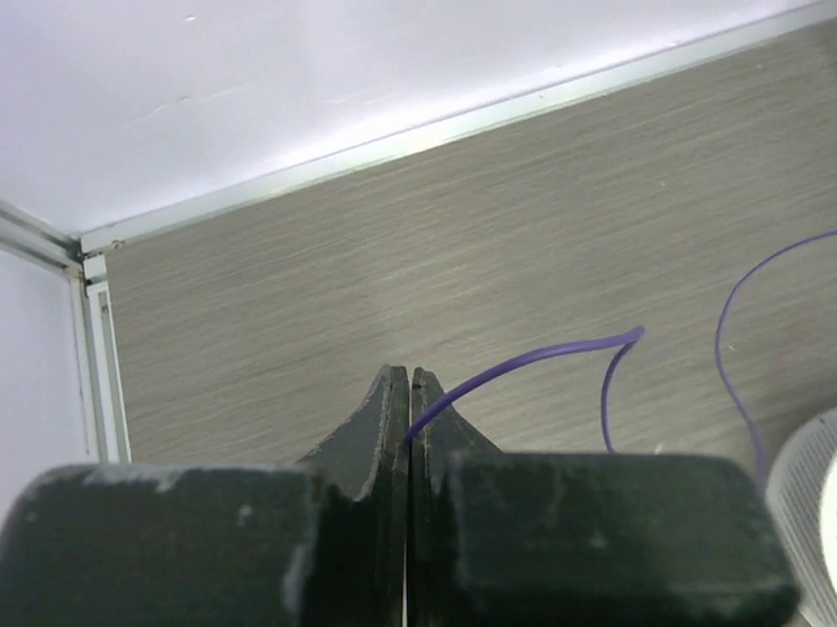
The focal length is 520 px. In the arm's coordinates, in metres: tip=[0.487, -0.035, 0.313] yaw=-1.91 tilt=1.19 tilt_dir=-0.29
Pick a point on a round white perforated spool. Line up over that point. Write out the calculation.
Round white perforated spool: pixel (803, 463)
Where the gripper would land: (450, 443)
Offset right in the picture ~ 0.276 m
Offset up in the picture ~ -0.018 m
Picture right, in the arm's axes = (cos(yaw), sin(yaw)) = (cos(-1.91), sin(-1.91)) = (-0.333, -0.943)
Picture up, in the arm's axes = (-sin(yaw), cos(yaw)) = (0.943, -0.333)
Move = offset right * picture right + offset up * picture up = 0.276 * (-0.333, -0.943) + (-0.018) * (0.943, -0.333) = (-0.109, -0.254) m
Goal = tip + move = (0.487, -0.035) + (-0.109, -0.254) = (0.378, -0.289) m
Distance to move = sqrt((-0.109)**2 + (-0.254)**2) = 0.276 m
Lined up to begin with (within 0.02 m)? 0.276 >= 0.02, so no
